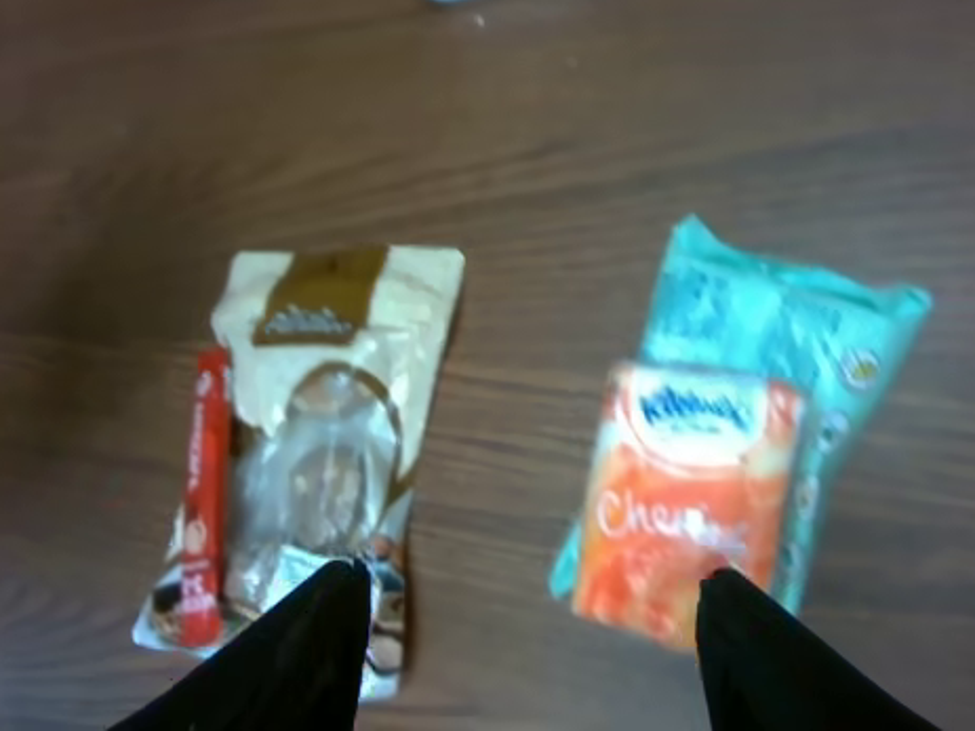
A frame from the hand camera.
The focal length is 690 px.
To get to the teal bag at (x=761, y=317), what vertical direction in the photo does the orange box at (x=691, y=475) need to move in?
up
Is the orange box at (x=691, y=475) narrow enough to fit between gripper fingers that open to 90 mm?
Yes
